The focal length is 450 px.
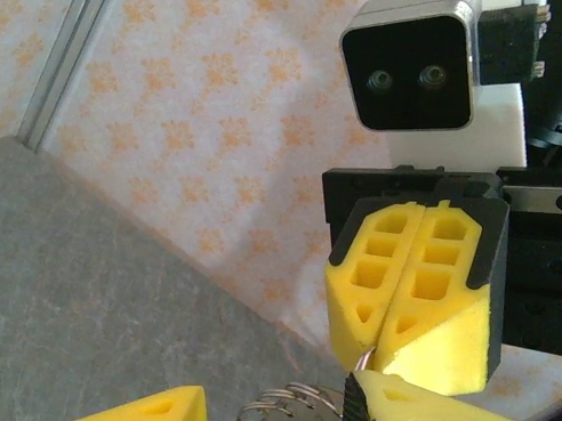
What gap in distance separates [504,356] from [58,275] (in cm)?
71.7

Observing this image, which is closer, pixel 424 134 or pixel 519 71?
pixel 519 71

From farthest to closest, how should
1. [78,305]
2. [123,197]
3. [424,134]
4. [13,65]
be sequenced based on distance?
[123,197] > [13,65] > [78,305] > [424,134]

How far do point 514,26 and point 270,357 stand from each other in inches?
25.36

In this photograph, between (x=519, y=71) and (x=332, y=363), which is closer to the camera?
(x=519, y=71)

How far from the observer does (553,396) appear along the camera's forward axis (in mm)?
780

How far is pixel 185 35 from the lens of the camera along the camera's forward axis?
63.9 centimetres

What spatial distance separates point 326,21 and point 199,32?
0.579 feet

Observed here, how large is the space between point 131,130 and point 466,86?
0.646 metres

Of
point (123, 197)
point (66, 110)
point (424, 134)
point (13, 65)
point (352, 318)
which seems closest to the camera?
point (352, 318)

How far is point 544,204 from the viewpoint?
0.164 meters

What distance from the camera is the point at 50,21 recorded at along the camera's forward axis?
0.603 m

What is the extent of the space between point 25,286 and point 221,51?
0.403 meters

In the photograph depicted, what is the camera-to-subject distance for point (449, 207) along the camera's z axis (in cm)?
15.1

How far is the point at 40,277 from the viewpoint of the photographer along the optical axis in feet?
1.811

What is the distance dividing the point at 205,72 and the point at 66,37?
0.203 m

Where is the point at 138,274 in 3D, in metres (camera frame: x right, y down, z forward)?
(-0.212, 0.095, 0.660)

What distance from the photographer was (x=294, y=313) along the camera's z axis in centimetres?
80.6

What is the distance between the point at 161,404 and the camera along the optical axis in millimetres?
77

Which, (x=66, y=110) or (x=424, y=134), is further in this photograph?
(x=66, y=110)

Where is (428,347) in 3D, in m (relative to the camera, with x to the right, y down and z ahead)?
(0.039, 0.036, 0.119)

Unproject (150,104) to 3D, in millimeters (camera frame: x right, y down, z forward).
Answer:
(-201, -163, 691)

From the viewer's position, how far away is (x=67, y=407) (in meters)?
0.460
